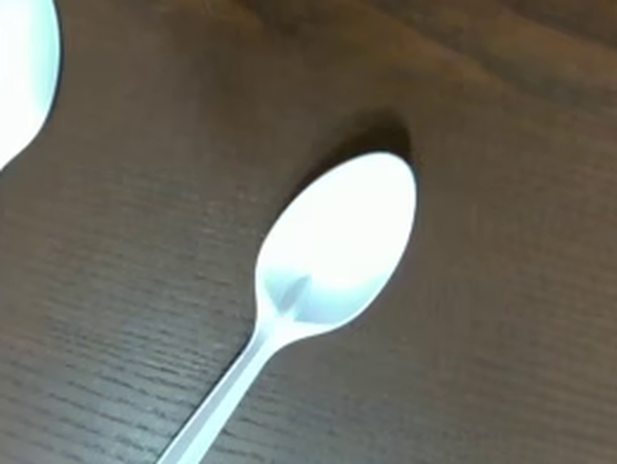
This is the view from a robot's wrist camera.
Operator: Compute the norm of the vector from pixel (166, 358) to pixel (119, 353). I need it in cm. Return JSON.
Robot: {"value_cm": 1.6}
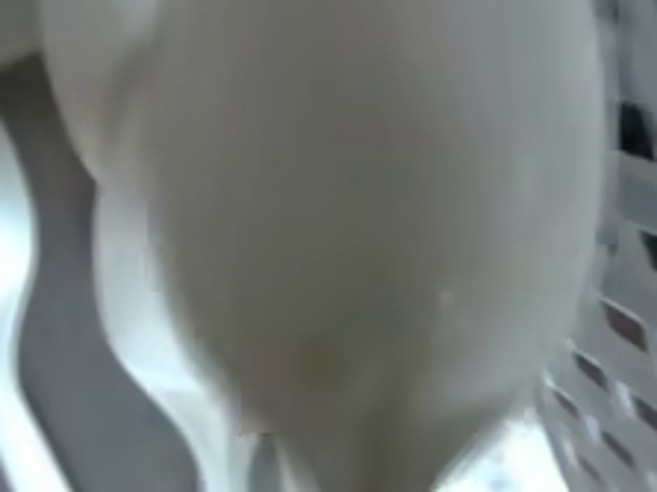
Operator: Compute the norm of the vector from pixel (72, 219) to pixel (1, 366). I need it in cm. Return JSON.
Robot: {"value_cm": 2.9}
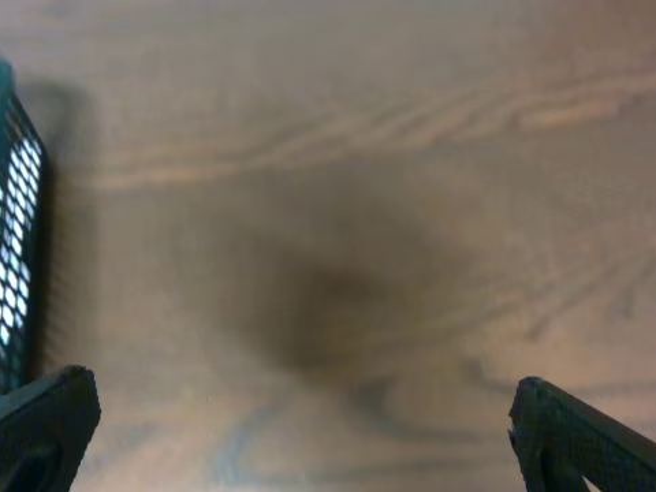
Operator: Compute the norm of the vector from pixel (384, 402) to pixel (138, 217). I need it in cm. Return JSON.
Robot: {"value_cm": 22.6}
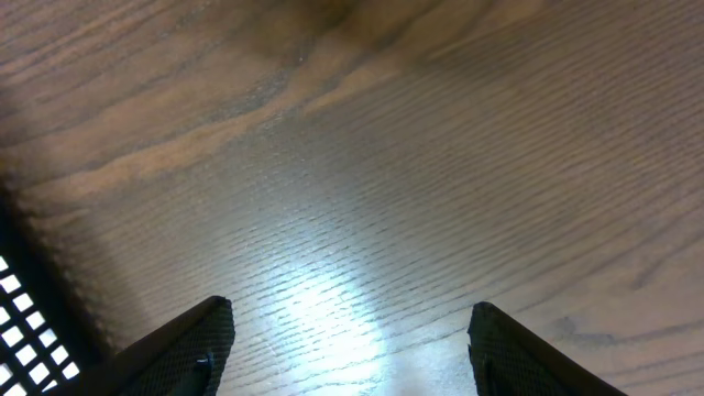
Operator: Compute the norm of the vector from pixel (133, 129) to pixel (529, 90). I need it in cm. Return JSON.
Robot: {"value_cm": 22.2}
